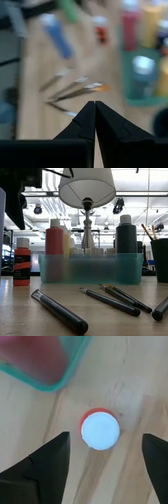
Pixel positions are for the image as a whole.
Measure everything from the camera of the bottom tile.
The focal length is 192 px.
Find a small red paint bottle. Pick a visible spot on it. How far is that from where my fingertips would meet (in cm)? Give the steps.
Where the fingertips would meet: at (107, 440), depth ≈ 11.0 cm
Small red paint bottle: at (100, 429), depth ≈ 13.3 cm
Ahead = object depth - fingertip depth = 13.3 - 11.0 = 2.3 cm
Right of the fingertips ≈ -0.2 cm
Down from the fingertips ≈ -0.4 cm
Distance = sqrt(ahead^2 + right^2 + down^2) = sqrt(2.3^2 + (-0.2)^2 + (-0.4)^2) = 2.3 cm
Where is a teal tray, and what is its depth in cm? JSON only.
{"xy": [75, 355], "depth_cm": 23.6}
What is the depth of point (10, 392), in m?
0.234
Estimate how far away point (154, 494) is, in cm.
22.8
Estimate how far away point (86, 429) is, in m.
0.133
